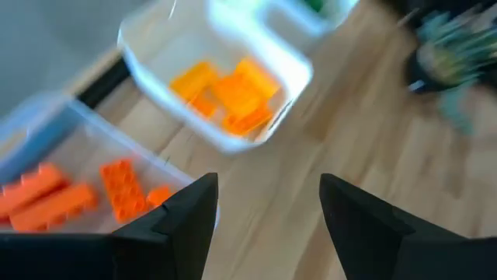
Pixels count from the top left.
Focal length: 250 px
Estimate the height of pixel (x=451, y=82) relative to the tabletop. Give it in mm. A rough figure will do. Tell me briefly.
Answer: It's 61 millimeters up.
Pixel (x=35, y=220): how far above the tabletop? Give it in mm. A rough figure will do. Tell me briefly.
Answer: It's 35 millimeters up.
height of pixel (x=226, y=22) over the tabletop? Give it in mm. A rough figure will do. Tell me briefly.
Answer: It's 50 millimeters up.
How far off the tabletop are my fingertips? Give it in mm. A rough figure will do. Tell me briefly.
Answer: The drop is 213 millimeters.
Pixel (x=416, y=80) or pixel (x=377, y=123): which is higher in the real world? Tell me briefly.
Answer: It's pixel (x=416, y=80).
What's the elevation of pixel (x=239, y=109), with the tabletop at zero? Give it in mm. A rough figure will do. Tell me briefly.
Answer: Its height is 32 millimeters.
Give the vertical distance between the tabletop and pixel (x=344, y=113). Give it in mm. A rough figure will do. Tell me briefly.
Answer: It's 0 millimeters up.
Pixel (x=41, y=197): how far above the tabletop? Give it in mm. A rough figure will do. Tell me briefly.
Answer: It's 29 millimeters up.
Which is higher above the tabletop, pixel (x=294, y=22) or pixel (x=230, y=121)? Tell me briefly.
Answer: It's pixel (x=294, y=22).
